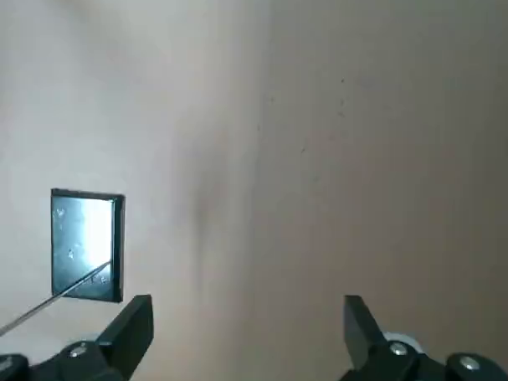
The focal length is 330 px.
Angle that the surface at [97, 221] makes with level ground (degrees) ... 1°
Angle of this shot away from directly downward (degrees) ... 10°
